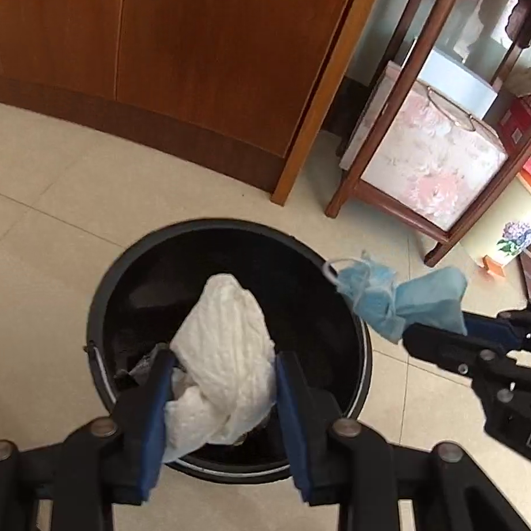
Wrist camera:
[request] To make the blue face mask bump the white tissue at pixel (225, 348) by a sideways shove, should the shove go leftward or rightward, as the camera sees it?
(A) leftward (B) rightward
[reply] (A) leftward
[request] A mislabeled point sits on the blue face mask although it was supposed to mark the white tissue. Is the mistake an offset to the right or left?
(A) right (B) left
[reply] (A) right
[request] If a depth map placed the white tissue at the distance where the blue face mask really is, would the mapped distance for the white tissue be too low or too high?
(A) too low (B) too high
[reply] (B) too high
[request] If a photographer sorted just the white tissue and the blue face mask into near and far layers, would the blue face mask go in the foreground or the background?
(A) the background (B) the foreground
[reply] (A) the background
